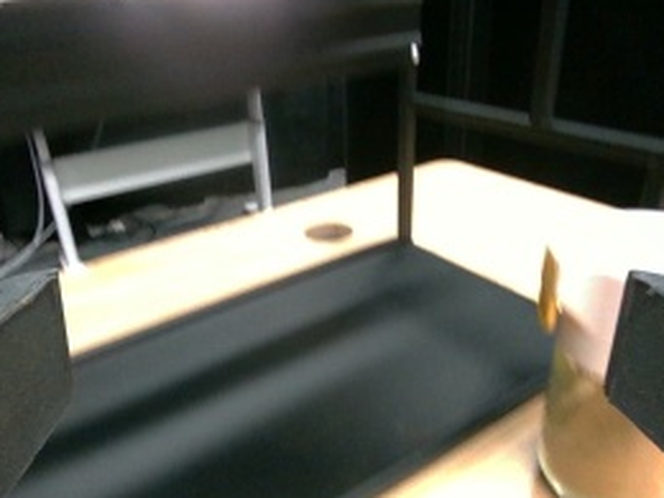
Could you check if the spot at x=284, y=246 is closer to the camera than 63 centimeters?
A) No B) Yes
B
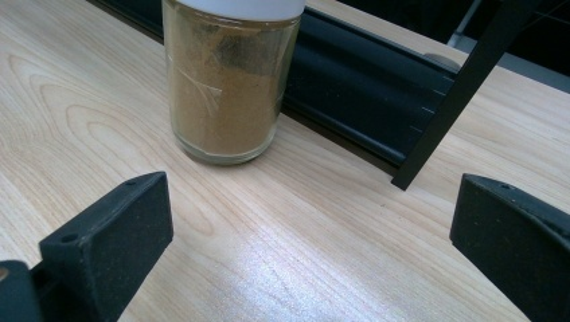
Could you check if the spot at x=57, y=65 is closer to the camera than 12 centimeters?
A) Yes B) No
B
